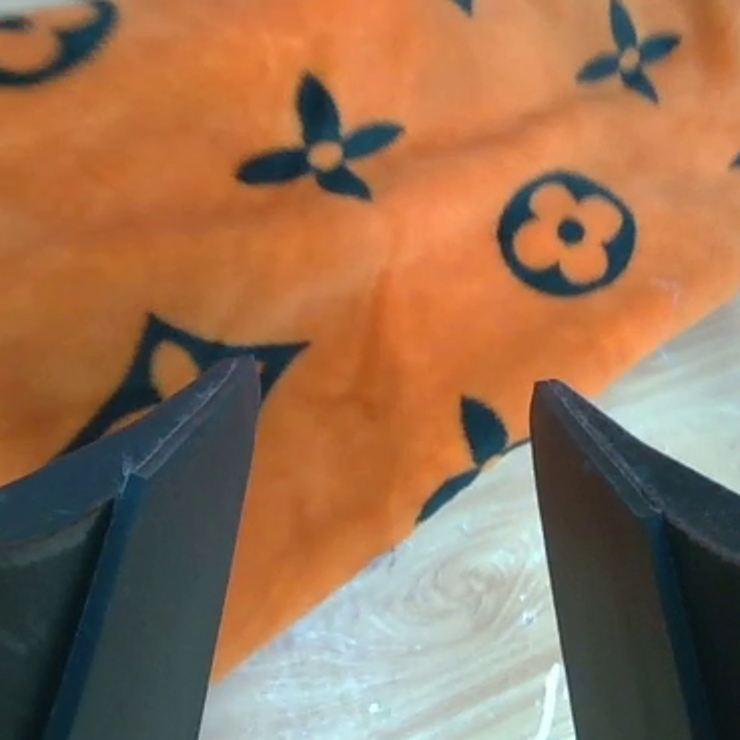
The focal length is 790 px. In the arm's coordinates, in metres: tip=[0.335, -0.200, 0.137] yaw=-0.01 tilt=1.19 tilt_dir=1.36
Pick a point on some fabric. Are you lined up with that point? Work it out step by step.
Fabric: at (444, 163)
Where the gripper would land, going straight down: (254, 425)
Error right in the picture ≈ 0.063 m
Error up in the picture ≈ 0.098 m
Picture right, in the arm's axes = (cos(yaw), sin(yaw)) = (cos(-0.01), sin(-0.01)) = (1.000, -0.010)
Picture up, in the arm's axes = (-sin(yaw), cos(yaw)) = (0.010, 1.000)
Move = error right × picture right + error up × picture up = 0.063 × (1.000, -0.010) + 0.098 × (0.010, 1.000) = (0.064, 0.097) m
Goal = tip + move = (0.335, -0.200) + (0.064, 0.097) = (0.399, -0.103) m
Distance to move = √(0.064² + 0.097²) = 0.116 m
Lined up (within 0.02 m)? 0.116 ≥ 0.02, so no
